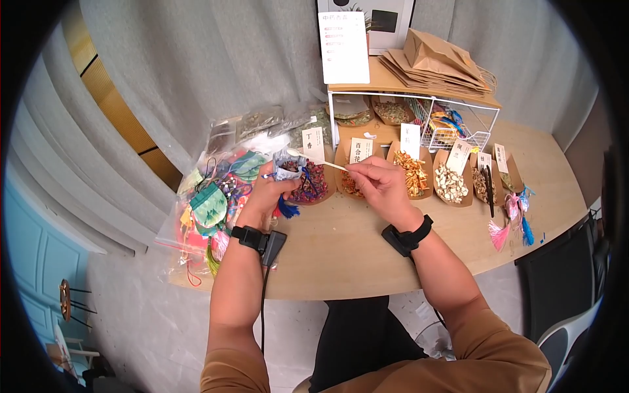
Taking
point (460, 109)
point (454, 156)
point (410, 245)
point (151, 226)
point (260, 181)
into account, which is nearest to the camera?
point (410, 245)

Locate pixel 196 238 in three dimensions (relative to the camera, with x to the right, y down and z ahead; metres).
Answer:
(-0.270, 0.101, 0.407)

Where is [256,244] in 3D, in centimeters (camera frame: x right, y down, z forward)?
(-9.9, 8.7, 34.3)

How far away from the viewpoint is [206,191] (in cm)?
41.1

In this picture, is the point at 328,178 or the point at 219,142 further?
the point at 219,142

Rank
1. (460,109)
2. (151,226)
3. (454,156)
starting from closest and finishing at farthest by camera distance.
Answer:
1. (454,156)
2. (460,109)
3. (151,226)

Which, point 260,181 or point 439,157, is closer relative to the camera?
point 260,181

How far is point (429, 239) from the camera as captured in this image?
0.29m

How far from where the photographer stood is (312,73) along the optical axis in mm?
514

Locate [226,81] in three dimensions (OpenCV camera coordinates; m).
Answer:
(-0.271, -0.364, 0.527)

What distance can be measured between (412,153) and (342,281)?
1.194 feet

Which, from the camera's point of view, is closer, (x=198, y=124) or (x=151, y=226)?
(x=198, y=124)

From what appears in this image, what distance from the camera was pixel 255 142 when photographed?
0.55 m

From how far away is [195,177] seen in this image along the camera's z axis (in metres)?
0.48

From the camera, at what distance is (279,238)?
36.4cm

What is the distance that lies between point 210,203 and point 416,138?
0.53 meters

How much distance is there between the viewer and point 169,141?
457 millimetres

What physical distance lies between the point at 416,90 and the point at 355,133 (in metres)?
0.20

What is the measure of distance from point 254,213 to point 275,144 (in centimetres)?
25.3

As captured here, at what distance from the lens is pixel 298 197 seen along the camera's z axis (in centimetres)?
43.6

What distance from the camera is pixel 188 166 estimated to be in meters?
0.53

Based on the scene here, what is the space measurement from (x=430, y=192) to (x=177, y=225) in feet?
2.03

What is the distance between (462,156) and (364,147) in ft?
0.93
